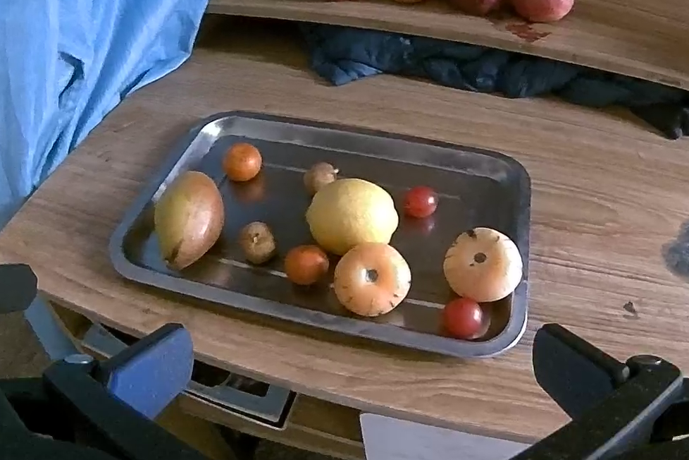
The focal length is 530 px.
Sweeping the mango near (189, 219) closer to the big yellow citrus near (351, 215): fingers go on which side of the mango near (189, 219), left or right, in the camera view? left
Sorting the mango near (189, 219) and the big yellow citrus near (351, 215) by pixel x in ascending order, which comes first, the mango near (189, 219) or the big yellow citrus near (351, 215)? the mango
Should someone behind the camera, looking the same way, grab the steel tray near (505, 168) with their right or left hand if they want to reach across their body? left
